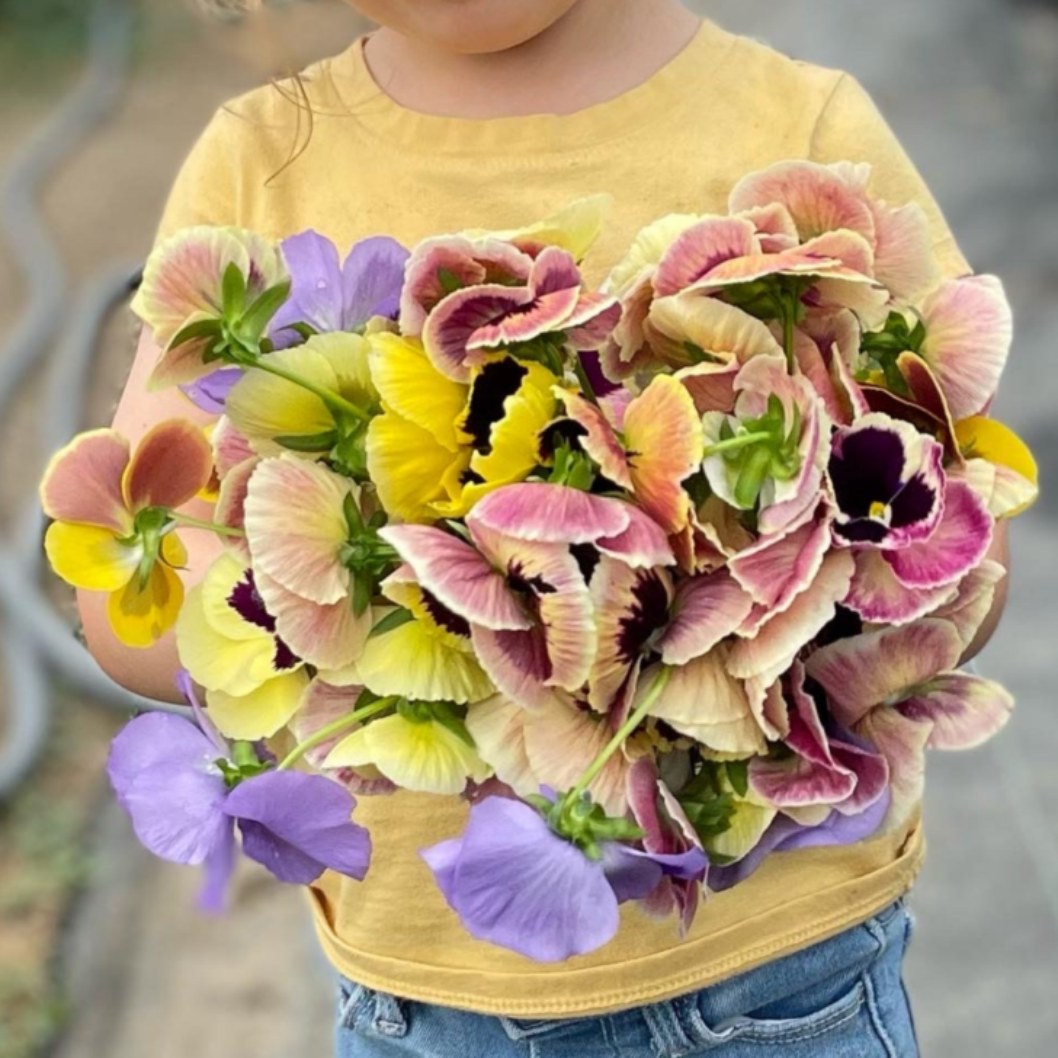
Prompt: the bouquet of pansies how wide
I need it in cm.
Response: 30.5

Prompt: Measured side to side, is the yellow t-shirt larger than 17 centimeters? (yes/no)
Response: Yes.

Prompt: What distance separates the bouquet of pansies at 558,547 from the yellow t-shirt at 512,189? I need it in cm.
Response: 34.0

